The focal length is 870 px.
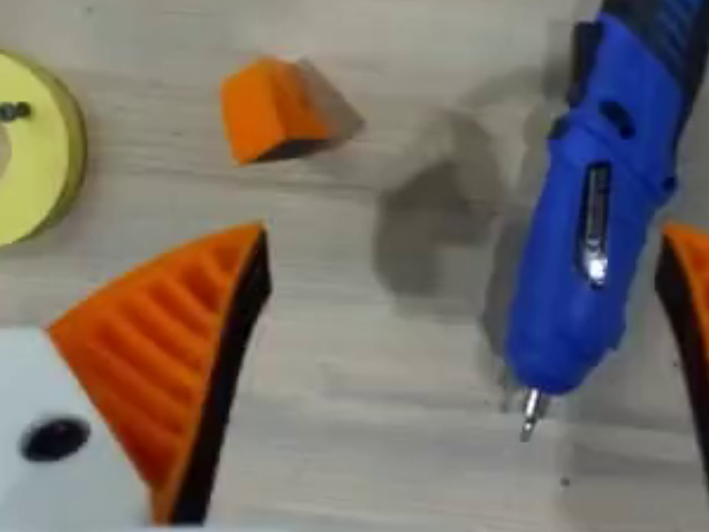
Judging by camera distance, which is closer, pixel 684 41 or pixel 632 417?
pixel 684 41

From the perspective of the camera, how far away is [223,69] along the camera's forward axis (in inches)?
15.44

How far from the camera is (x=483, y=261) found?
38.8 cm

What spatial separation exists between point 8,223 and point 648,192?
0.280m

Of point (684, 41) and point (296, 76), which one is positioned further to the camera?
point (296, 76)

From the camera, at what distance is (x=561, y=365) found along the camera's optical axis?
13.70 inches

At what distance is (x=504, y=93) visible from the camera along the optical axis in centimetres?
37.4

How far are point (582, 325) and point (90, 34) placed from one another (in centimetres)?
25.4

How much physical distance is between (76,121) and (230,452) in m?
0.168

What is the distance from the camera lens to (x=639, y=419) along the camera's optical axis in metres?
0.388

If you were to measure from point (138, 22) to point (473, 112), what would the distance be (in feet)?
0.516

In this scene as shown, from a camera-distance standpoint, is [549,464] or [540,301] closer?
[540,301]

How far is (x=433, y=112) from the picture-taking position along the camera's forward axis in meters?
0.380

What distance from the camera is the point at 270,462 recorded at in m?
0.419

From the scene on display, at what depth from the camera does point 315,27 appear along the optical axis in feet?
1.255

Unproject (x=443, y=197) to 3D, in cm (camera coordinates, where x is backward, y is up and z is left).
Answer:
(-38.6, 3.1, -4.0)

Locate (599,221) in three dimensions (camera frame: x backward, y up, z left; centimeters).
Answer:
(-33.3, 1.8, -9.6)
